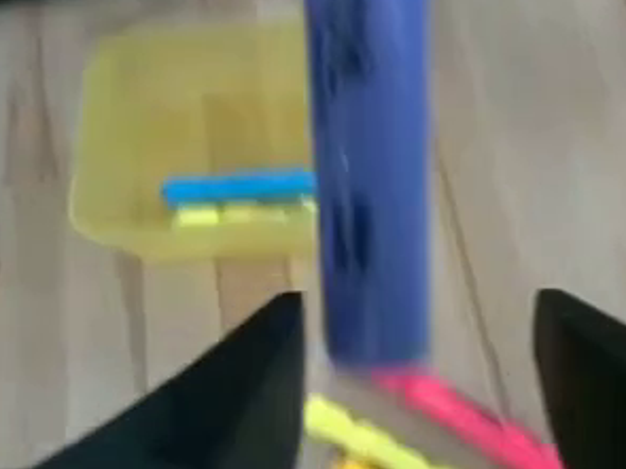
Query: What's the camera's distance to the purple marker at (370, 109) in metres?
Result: 0.093 m.
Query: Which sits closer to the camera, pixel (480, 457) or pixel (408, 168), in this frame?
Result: Pixel (408, 168).
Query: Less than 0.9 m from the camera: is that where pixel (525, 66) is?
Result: Yes.
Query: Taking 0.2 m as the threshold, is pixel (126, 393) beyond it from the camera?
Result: Yes.
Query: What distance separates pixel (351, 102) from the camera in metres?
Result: 0.094 m.
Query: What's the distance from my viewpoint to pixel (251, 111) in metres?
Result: 0.444 m.
